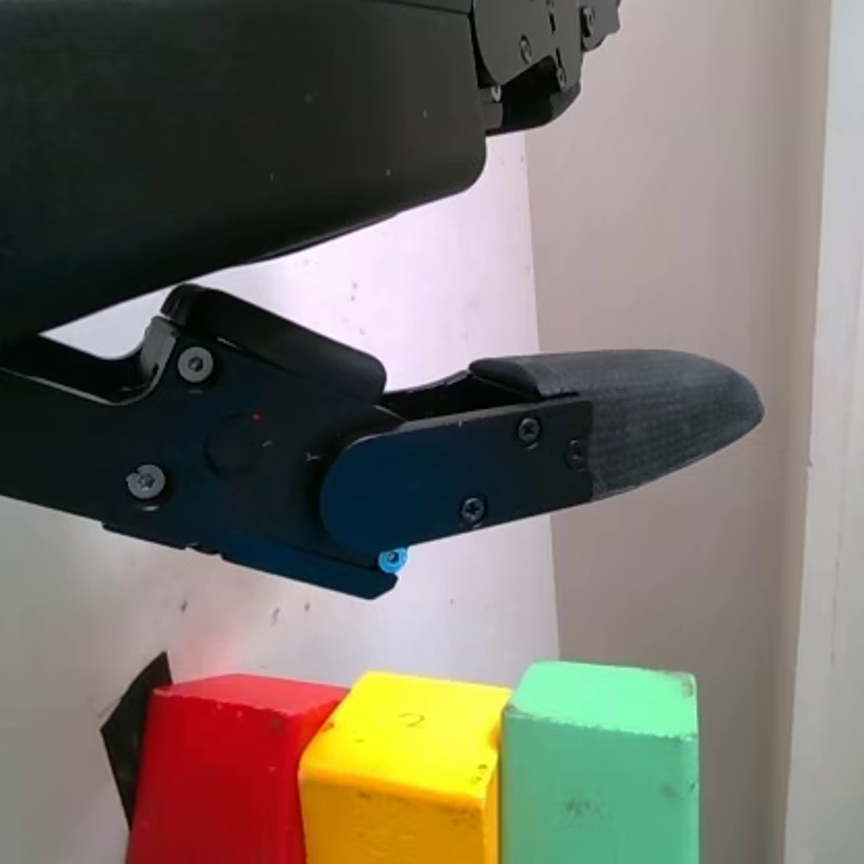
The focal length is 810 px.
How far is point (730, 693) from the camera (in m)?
0.648
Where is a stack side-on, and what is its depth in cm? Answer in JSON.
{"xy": [399, 769], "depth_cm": 18.5}
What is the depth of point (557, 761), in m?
0.187
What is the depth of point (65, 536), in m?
0.183
